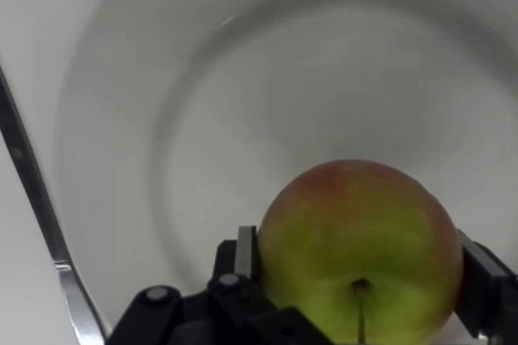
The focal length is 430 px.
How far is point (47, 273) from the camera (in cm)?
24.3
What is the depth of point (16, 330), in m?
0.26
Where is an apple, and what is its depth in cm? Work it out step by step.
Location: (362, 222)
Endpoints: (275, 198), (452, 311)
Size in the image = √((452 - 275)² + (311 - 198)²) = 210 px
Real size ≈ 6.8 cm
Distance = focal length · real size / size in the image = 430 · 6.8 / 210 = 13.9 cm
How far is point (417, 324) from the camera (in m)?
0.14
